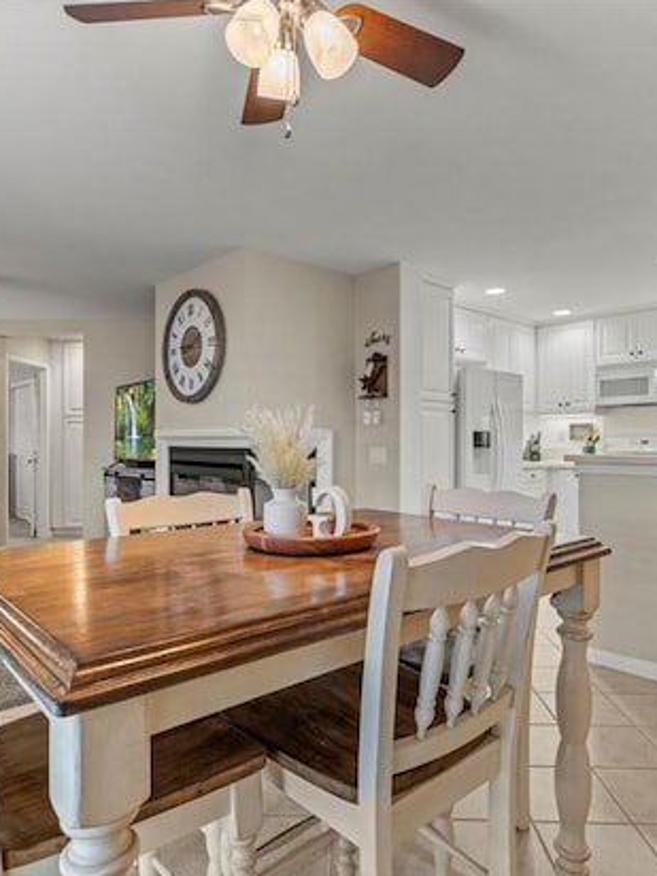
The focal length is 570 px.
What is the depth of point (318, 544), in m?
1.31
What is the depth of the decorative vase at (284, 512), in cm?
138.4
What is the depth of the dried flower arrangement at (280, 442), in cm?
140.0
